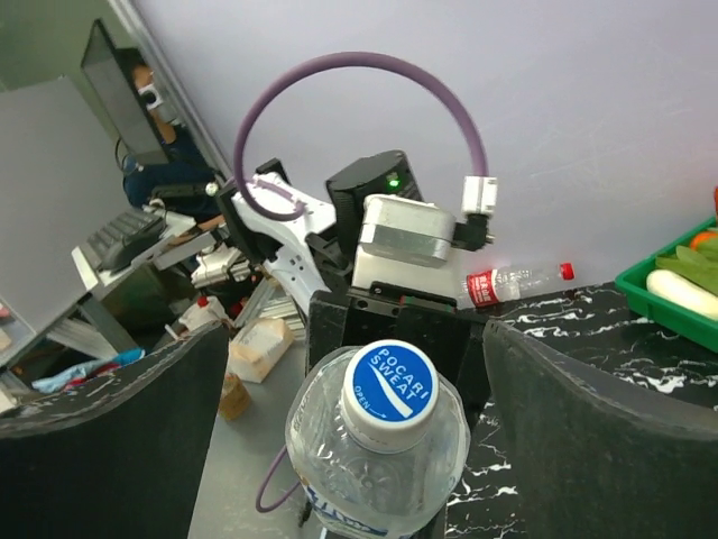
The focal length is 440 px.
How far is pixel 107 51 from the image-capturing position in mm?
622

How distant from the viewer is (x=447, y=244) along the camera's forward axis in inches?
7.98

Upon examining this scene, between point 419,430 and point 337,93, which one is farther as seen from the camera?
point 337,93

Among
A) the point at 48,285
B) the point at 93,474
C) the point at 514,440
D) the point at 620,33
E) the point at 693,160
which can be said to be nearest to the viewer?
the point at 93,474

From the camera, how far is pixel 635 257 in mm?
775

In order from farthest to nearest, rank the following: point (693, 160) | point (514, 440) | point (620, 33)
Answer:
point (693, 160) → point (620, 33) → point (514, 440)

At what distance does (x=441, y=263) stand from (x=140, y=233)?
0.695 meters

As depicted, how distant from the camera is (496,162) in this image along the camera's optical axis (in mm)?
744

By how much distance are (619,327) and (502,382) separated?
0.656m

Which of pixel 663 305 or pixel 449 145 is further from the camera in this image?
pixel 449 145

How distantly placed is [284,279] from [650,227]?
0.618 metres

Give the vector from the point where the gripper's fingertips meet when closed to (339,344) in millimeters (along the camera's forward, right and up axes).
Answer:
(90, -11, -18)

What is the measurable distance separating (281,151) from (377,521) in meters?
0.758

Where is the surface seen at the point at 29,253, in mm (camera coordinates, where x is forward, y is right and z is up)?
(2001, -1538, 97)

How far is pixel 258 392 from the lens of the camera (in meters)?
0.899

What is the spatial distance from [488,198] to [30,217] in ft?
8.027

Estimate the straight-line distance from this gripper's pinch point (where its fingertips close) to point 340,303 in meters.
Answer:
0.085

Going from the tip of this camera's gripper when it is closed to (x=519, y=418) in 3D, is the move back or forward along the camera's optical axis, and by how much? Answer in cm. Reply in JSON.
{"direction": "back", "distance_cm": 3.3}

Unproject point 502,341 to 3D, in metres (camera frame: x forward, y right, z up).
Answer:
(0.130, 0.041, -0.020)

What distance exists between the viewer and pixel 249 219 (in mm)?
527

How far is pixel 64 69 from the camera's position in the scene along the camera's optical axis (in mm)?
2376

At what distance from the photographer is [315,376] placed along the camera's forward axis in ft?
0.573

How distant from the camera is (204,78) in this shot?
2.539 feet

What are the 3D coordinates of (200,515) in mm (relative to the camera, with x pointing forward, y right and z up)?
(693, -260, -385)

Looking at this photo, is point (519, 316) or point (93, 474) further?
point (519, 316)

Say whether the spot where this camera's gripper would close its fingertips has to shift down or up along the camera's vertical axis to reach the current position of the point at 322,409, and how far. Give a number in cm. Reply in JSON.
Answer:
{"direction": "down", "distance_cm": 3.1}

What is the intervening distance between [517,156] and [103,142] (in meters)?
2.522
